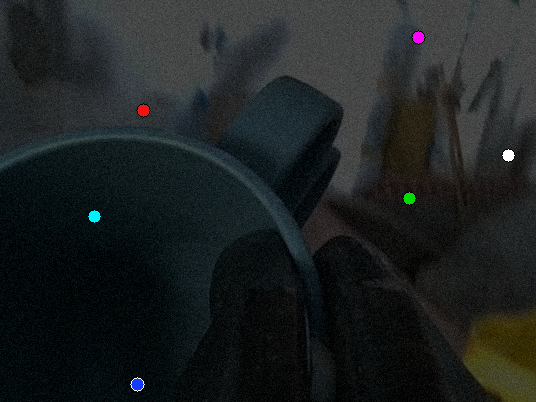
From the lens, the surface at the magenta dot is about 67.2cm away.
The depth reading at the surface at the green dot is 65.3cm.
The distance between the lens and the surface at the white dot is 72.9cm.
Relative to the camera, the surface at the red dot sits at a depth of 54.1cm.
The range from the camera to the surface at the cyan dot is 12.4cm.
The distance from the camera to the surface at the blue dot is 15.2cm.
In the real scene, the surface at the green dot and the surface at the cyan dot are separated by 56.7cm, point to point.
